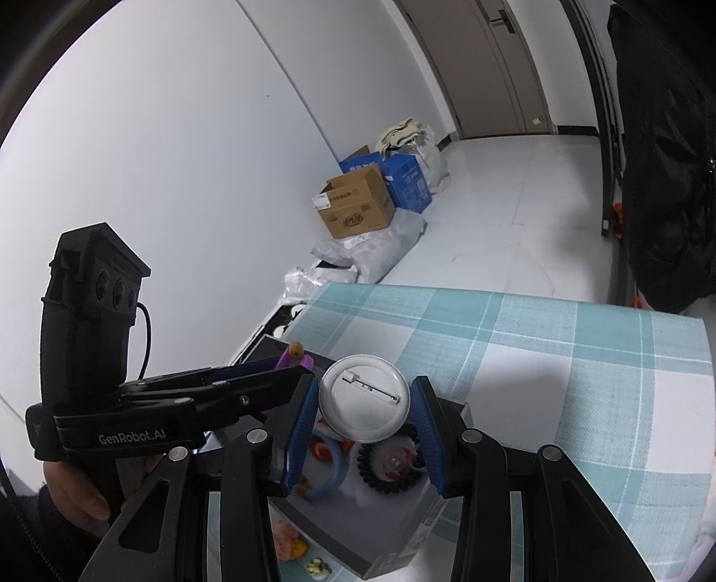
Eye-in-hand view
Please report the distance between the lens and the round white pin badge. (in meters) Use a full sentence. If it isn't there, say missing.
Answer: Seen from the camera, the round white pin badge lies at a depth of 0.117 m.
Find any box. Give the pixel, then the depth in meters. If it isn't there, say missing.
Answer: x=358, y=528, 0.140 m
